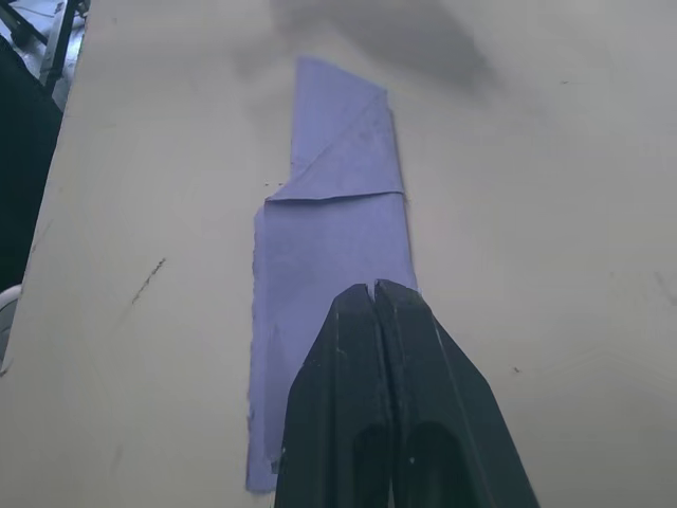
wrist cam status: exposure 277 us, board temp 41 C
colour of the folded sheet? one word Purple
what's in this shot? A folded purple sheet of cloth or paper lies on a pale, scuffed surface, with dark gripper fingers in front of it.
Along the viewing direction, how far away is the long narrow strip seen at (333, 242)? Approx. 11.2cm.
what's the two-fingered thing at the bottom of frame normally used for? Gripping and picking up objects
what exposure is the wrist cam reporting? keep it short 277 us
